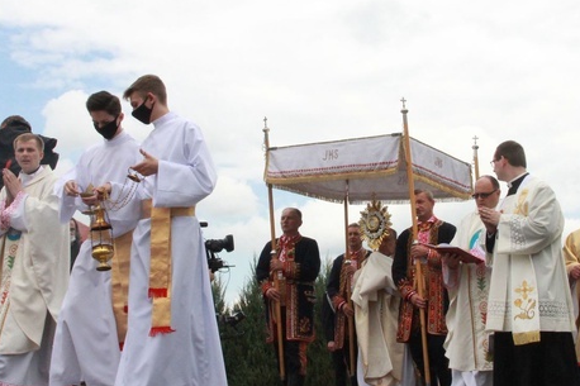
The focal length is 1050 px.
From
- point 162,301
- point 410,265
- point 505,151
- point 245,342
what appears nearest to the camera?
point 162,301

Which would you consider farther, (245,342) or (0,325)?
(245,342)

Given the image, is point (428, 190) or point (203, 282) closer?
point (203, 282)

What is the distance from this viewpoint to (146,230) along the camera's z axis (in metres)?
7.00

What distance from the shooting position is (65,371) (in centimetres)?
741

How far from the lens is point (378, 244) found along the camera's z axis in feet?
36.1

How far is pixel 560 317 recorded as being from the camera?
747 centimetres

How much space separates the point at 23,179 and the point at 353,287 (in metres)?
3.87

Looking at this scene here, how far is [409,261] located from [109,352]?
4.00 metres

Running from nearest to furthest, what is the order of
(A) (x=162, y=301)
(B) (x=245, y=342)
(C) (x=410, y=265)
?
(A) (x=162, y=301), (C) (x=410, y=265), (B) (x=245, y=342)

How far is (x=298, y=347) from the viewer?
1131cm

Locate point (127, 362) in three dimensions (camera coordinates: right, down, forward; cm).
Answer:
(-101, 106, 663)

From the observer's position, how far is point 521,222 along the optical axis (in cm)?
750

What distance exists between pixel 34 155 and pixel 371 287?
3.81m

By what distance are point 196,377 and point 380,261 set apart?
450cm

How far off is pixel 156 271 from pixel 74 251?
13.4 ft

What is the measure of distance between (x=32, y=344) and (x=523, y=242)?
380 centimetres

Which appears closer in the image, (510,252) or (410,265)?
(510,252)

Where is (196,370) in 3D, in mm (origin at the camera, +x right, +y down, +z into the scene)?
(-592, 1131, 6756)

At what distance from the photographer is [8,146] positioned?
9.78 meters

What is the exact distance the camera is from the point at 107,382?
733cm

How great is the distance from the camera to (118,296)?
735cm

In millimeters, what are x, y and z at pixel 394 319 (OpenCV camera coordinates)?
(1093, 1325, 10965)
